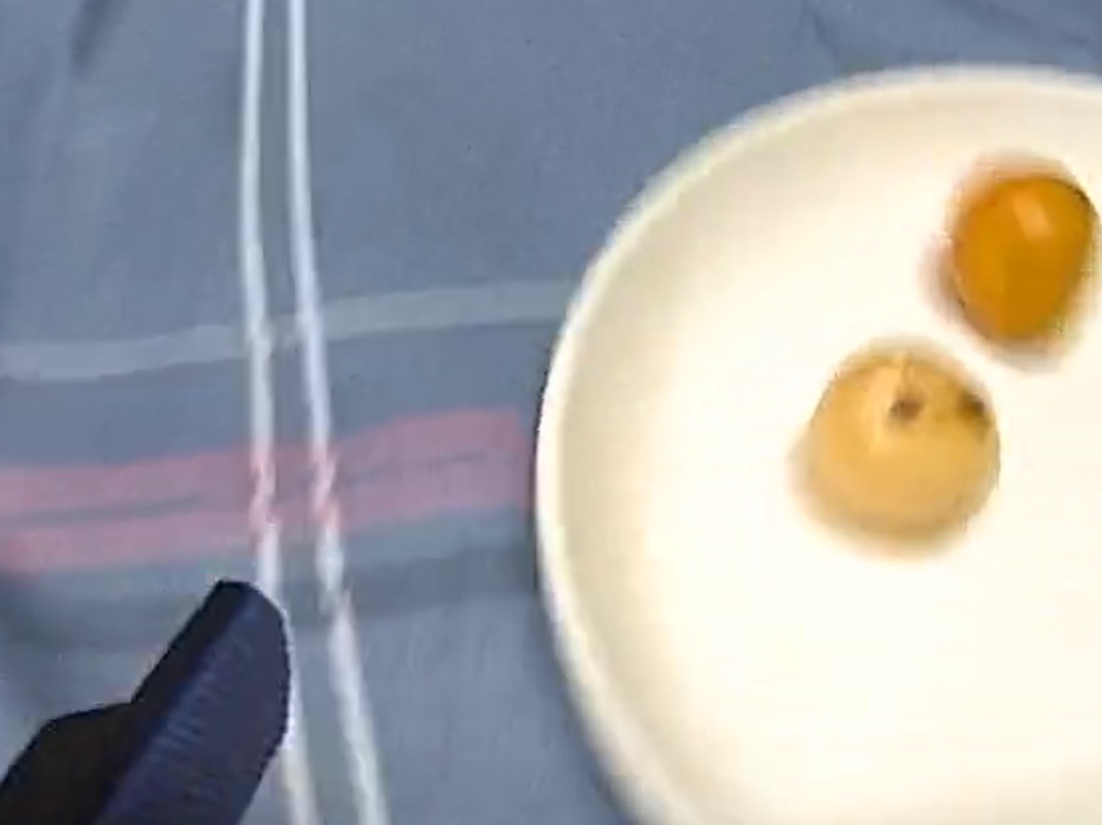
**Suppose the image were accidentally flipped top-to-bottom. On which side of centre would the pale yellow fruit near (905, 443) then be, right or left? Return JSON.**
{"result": "right"}

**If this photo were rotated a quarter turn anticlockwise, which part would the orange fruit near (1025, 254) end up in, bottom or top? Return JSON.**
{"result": "top"}

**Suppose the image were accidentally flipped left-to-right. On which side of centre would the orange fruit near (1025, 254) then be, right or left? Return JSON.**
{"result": "left"}

